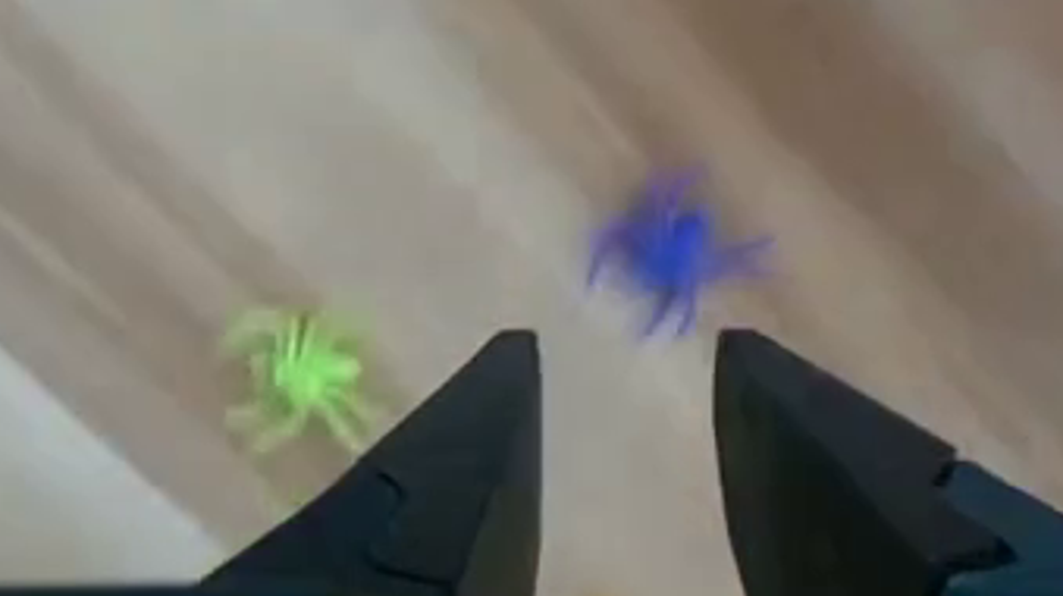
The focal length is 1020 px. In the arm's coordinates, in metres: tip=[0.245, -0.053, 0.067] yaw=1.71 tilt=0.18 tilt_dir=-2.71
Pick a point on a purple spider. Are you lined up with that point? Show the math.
Purple spider: at (669, 249)
Going straight down, the gripper lands at: (625, 217)
Error right in the image ≈ 0.008 m
Error up in the image ≈ -0.006 m
Image right, in the arm's axes = (cos(yaw), sin(yaw)) = (cos(1.71), sin(1.71)) = (-0.139, 0.990)
Image up, in the arm's axes = (-sin(yaw), cos(yaw)) = (-0.990, -0.139)
Move = error right * image right + error up * image up = 0.008 * (-0.139, 0.990) + (-0.006) * (-0.990, -0.139) = (0.005, 0.009) m
Goal = tip + move = (0.245, -0.053) + (0.005, 0.009) = (0.250, -0.044) m
Length of the move = sqrt(0.005^2 + 0.009^2) = 0.010 m
Lined up (within 0.02 m)? 0.010 < 0.02, so yes
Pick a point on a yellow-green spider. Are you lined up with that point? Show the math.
Yellow-green spider: at (293, 377)
Going straight down, the gripper lands at: (625, 217)
Error right in the image ≈ -0.064 m
Error up in the image ≈ -0.032 m
Image right, in the arm's axes = (cos(yaw), sin(yaw)) = (cos(1.71), sin(1.71)) = (-0.139, 0.990)
Image up, in the arm's axes = (-sin(yaw), cos(yaw)) = (-0.990, -0.139)
Move = error right * image right + error up * image up = -0.064 * (-0.139, 0.990) + (-0.032) * (-0.990, -0.139) = (0.041, -0.059) m
Goal = tip + move = (0.245, -0.053) + (0.041, -0.059) = (0.286, -0.112) m
Length of the move = sqrt(0.041^2 + (-0.059)^2) = 0.072 m
Lined up (within 0.02 m)? 0.072 >= 0.02, so no
